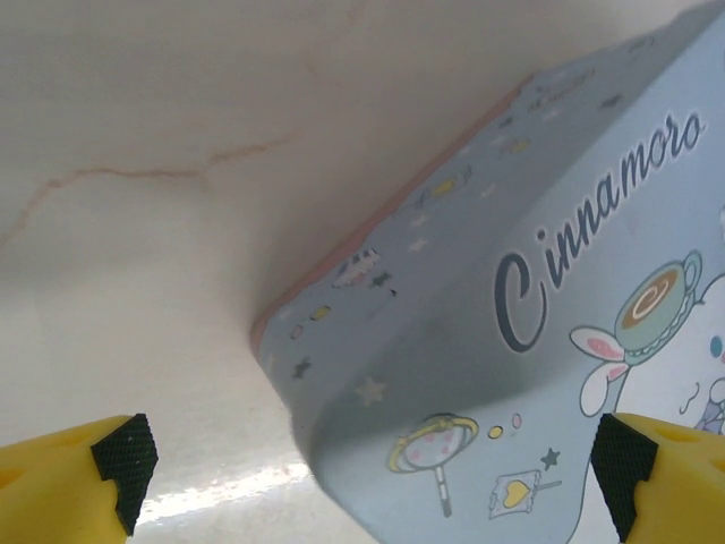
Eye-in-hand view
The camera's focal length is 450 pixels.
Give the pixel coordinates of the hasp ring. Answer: I can't spot any hasp ring.
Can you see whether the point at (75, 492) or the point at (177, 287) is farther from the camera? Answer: It's the point at (177, 287).
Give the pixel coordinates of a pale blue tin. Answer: (453, 374)
